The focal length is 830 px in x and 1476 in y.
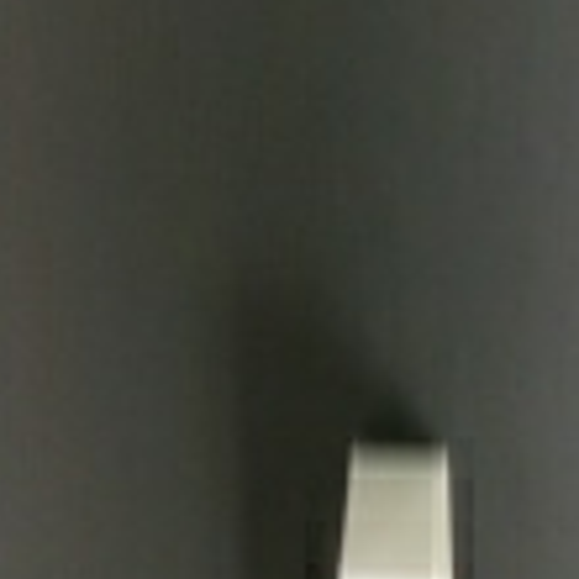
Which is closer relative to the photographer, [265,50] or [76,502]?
[265,50]

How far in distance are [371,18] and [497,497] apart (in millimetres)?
62

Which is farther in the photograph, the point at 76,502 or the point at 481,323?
the point at 76,502

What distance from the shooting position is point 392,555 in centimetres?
15.5

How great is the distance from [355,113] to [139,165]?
1.76 inches

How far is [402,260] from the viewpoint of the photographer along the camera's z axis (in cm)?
16.7

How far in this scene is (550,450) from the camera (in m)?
0.17

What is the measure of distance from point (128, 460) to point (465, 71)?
8.6 cm

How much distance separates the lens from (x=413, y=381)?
17.1cm

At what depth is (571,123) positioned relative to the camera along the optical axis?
0.517 feet

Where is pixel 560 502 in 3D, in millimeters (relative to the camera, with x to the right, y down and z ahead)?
(57, 25, 171)

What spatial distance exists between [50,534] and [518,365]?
0.10 m

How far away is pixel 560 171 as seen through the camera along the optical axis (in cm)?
15.9

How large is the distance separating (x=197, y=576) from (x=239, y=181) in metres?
0.05

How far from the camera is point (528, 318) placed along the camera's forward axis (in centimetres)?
16.5

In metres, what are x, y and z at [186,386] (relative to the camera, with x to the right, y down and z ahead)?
(-0.022, 0.012, 0.179)

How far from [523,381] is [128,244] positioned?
83mm

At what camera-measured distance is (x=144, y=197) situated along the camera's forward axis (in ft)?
0.57

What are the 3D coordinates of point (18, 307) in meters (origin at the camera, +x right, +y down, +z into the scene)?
(-0.057, 0.002, 0.182)

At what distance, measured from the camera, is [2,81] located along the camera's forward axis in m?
0.17
